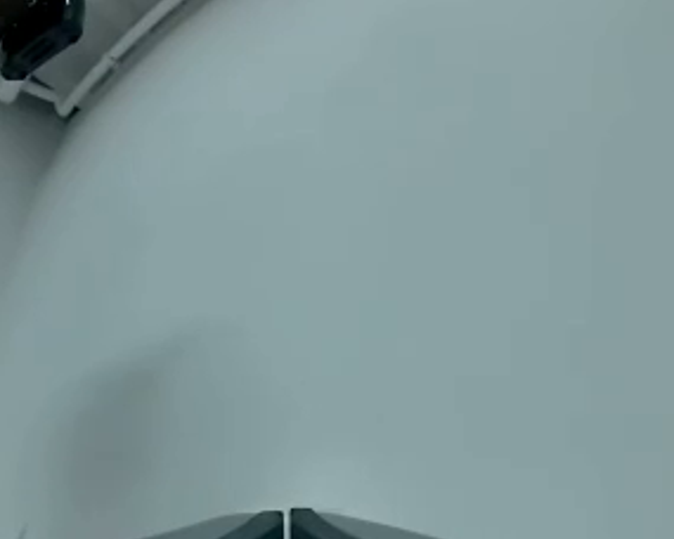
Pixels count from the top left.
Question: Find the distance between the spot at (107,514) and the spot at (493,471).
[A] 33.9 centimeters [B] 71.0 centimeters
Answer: A

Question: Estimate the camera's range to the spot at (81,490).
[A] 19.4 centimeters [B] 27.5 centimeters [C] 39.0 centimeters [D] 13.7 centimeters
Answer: B

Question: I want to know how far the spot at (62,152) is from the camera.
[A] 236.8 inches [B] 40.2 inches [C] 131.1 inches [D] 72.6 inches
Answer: B

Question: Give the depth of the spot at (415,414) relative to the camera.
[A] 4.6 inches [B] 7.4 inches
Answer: B

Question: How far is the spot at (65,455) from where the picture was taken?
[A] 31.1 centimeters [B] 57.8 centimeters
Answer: A

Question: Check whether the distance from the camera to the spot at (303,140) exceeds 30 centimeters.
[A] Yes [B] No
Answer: A

